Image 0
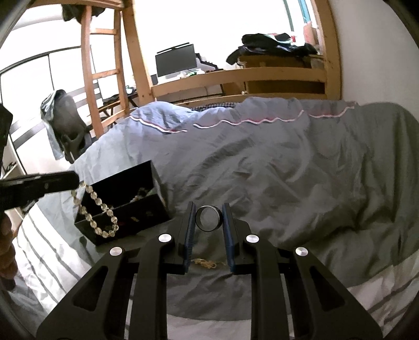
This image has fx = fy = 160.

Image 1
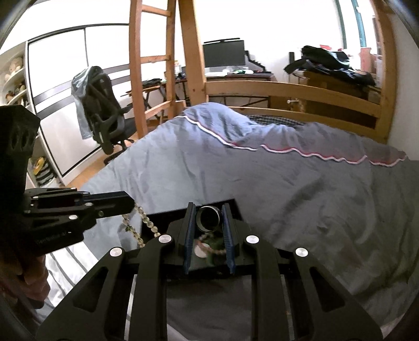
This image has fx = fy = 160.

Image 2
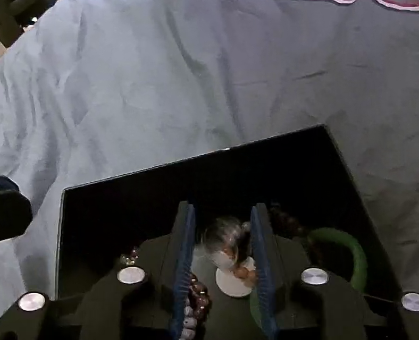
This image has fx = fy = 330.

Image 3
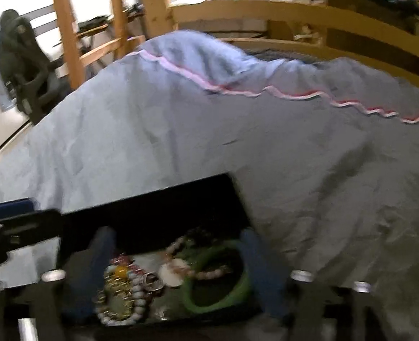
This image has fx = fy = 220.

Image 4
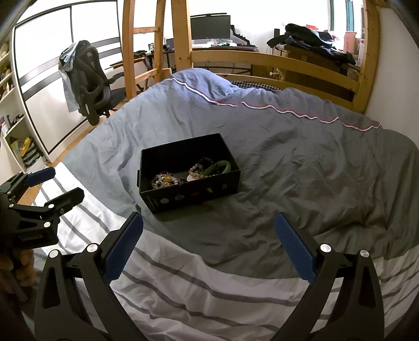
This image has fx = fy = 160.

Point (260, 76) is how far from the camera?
1509 millimetres, roughly.
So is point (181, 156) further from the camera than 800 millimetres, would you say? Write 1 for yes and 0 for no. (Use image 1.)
0
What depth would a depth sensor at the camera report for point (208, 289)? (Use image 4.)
About 171 millimetres.
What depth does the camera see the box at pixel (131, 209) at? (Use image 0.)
About 224 millimetres from the camera.
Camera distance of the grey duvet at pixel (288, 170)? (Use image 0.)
That's 265 millimetres.
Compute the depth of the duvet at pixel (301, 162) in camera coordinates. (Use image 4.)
328 millimetres from the camera.
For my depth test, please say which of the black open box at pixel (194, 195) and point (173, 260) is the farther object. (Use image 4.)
That would be the black open box at pixel (194, 195).
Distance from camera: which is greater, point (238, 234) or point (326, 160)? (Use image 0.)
Farther: point (326, 160)
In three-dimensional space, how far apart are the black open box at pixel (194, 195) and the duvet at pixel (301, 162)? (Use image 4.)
Roughly 249 millimetres in a straight line.
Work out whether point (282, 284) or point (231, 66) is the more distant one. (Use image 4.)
Looks like point (231, 66).
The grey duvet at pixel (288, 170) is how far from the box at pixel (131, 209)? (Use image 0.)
Roughly 271 millimetres in a straight line.
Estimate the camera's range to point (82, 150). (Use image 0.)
1167 millimetres, roughly.
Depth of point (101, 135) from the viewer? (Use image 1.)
Its depth is about 1229 millimetres.
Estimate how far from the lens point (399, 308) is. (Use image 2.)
Roughly 65 millimetres from the viewpoint.
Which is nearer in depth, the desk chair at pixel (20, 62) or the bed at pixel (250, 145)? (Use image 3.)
Should be the bed.
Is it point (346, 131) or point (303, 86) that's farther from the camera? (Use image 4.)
I'd go with point (303, 86).
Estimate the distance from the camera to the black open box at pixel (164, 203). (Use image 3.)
Approximately 202 millimetres.
